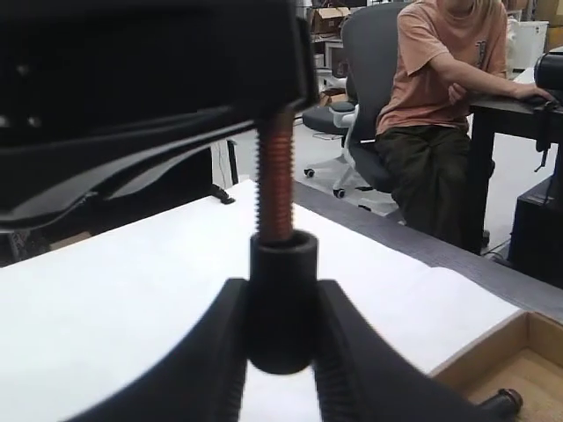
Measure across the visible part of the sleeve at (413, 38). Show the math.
Physical span ~ 13.1 cm
Opposite edges: (399, 47), (433, 28)
Span in the image = sqrt((433 - 399)**2 + (47 - 28)**2) = 39 px
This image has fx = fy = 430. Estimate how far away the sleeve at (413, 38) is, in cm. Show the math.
Distance from the camera = focal length * physical span / span in the image = 430 * 13.1 / 39 = 144.4 cm
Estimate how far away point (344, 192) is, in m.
2.40
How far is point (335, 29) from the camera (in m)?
3.41
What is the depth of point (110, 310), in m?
0.52
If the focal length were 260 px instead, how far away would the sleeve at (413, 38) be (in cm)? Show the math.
Distance from the camera = focal length * physical span / span in the image = 260 * 13.1 / 39 = 87.3 cm
